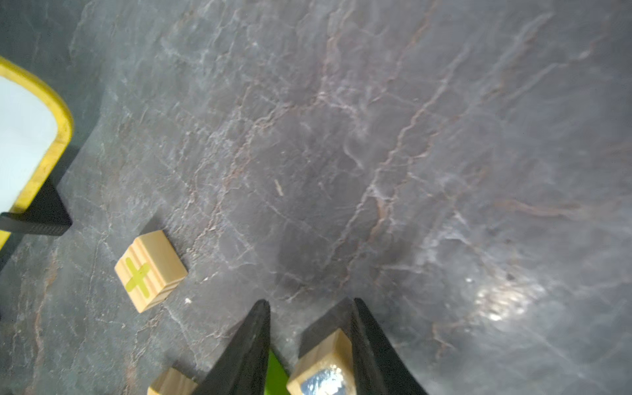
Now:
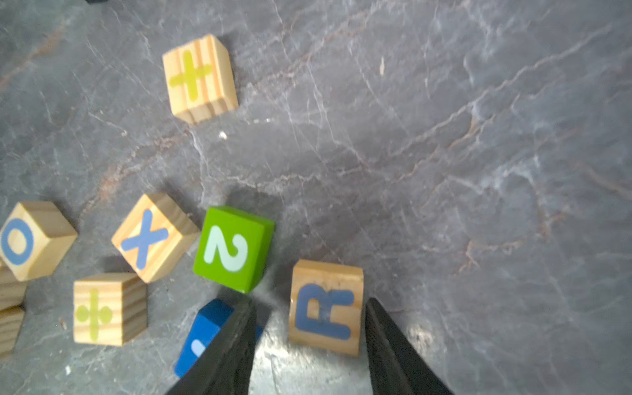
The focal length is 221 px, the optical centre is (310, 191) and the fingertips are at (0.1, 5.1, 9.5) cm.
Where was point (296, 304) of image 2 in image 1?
out of view
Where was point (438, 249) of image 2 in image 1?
[406, 342]
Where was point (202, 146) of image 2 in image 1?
[177, 316]
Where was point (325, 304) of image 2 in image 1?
out of view
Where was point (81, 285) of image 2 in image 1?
out of view
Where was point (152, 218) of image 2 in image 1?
out of view
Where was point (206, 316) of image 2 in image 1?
out of view
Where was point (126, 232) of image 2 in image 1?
out of view
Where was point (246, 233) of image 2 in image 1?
out of view
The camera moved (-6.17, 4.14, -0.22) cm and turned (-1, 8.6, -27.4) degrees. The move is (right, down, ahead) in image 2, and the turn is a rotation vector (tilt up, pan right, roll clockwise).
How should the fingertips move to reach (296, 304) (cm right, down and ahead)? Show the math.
Match in image 1: out of view, so can't triangulate
Depth by eye ≈ 9.1 cm
Right of the camera ≈ -0.6 cm
Down from the camera ≈ 4.4 cm
From the fingertips = (right, down, depth) − fingertips = (-0.6, 4.4, 9.1) − (0.1, 5.1, 9.5) = (-0.7, -0.7, -0.4) cm
Between the fingers? yes
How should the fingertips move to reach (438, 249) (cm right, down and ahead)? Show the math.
Match in image 1: (406, 342)
Lens distortion: small
Corrected for the turn = (406, 342) rotated by (1, -8.6, 27.4) degrees = (295, 351)
Shift in x = 295 − 438 = -143 px
Pixels from centre = 295 − 310 = -15 px
Depth = (focal length × move right − pixels from centre × move ahead) / shift = (221 × (-6.17) − (-15) × (-0.22)) / (-143) = (-1363.57 − 3.3) / (-143) = -1366.87 / (-143) = 9.6 cm
Right of the camera ≈ 5.6 cm
Down from the camera ≈ 2.3 cm
From the fingertips = (right, down, depth) − fingertips = (5.6, 2.3, 9.6) − (0.1, 5.1, 9.5) = (5.5, -2.8, 0.1) cm
Between the fingers? no
